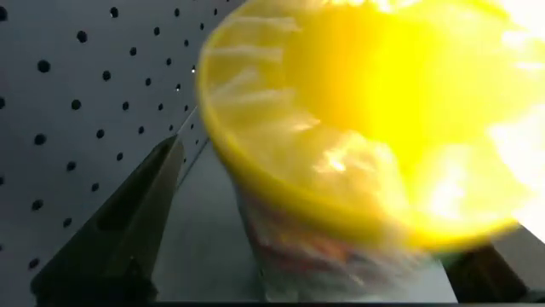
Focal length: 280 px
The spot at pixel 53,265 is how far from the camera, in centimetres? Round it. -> approx. 7 cm
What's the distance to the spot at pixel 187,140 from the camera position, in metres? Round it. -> approx. 0.27 m
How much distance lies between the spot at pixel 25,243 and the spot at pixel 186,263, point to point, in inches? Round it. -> approx. 4 in
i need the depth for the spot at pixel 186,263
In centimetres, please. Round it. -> approx. 23 cm
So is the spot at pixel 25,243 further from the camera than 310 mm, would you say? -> no
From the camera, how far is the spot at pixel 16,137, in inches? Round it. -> approx. 5 in
